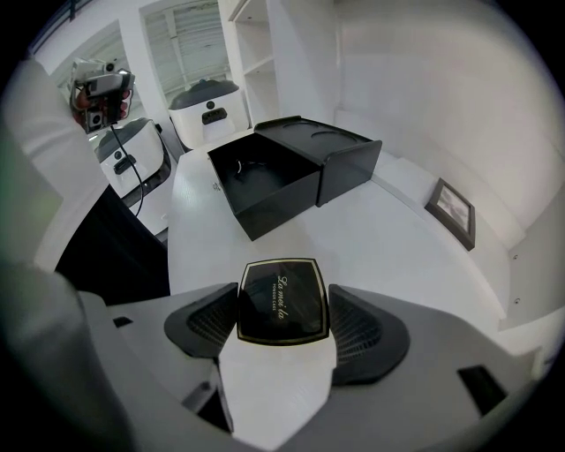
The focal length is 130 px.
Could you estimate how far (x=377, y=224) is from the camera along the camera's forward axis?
169 mm

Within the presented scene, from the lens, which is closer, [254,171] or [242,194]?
[242,194]

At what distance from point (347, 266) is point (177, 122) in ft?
3.84

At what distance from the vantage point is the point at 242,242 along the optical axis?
0.582ft

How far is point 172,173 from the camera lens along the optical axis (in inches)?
31.75

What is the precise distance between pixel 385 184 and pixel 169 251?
1.307ft

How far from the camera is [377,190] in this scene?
0.21m

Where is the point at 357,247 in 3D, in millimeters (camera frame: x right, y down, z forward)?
(94, 31, 154)

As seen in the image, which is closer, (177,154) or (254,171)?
(254,171)

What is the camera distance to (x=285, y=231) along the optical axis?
18.1 cm

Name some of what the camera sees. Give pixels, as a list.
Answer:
- black square powder compact (282, 303)

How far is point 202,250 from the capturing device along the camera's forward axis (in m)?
0.17

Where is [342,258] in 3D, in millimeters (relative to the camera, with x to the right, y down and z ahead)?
(71, 42, 149)

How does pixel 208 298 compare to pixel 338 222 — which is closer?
pixel 208 298

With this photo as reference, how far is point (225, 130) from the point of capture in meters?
0.76

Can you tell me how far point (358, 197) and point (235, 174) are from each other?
0.25 metres

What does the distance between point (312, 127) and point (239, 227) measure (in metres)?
0.26

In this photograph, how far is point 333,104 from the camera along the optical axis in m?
0.37
